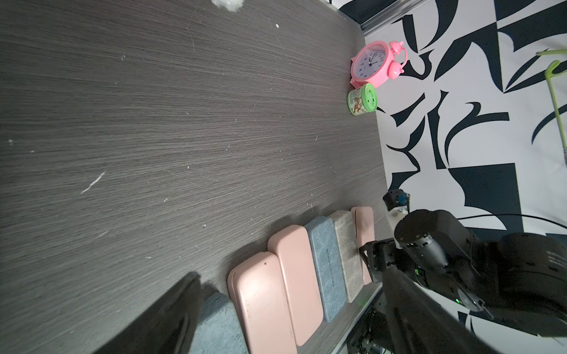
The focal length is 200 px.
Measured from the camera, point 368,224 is 486 millimeters away.
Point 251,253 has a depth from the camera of 299 millimeters.
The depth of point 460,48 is 521 millimeters.
